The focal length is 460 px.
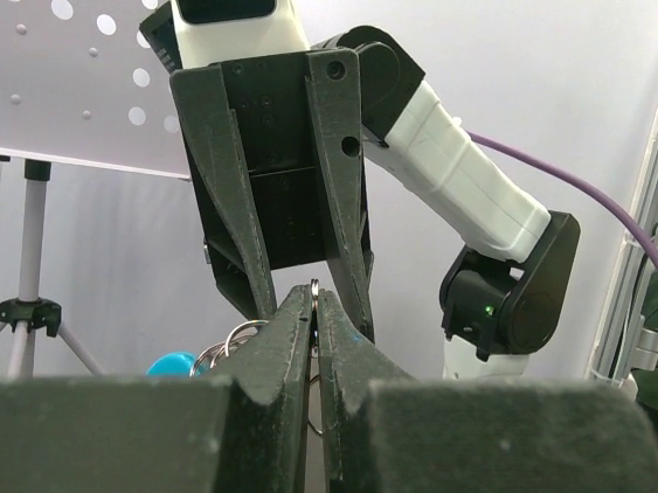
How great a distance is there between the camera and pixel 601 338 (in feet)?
2.327

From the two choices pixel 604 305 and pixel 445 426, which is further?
pixel 604 305

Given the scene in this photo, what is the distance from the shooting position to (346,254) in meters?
0.173

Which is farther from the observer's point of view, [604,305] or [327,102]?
[604,305]

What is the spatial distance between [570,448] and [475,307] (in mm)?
404

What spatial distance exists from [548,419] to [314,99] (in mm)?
172

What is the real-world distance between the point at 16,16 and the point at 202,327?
50.1 cm

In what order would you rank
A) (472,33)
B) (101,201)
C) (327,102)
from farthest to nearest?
(101,201) → (472,33) → (327,102)

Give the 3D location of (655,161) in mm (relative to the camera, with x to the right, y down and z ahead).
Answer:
(474, -123, 666)

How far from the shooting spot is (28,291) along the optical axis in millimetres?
498

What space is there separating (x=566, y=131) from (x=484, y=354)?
444mm

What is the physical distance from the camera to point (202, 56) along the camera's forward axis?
197 mm

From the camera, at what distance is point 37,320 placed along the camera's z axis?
0.494m

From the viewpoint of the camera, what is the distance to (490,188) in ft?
1.220

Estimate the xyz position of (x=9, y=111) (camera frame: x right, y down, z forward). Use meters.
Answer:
(-0.302, -0.128, 0.421)

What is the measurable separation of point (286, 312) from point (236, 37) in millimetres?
138

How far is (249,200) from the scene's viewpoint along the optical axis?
0.586ft

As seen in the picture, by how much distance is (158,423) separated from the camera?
0.103 feet

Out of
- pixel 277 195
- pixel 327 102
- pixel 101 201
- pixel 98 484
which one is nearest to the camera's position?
pixel 98 484

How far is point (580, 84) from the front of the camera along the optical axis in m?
0.677

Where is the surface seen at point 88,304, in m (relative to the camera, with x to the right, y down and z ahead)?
(-0.413, 0.099, 0.773)

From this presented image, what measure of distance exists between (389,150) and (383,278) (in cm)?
43.2
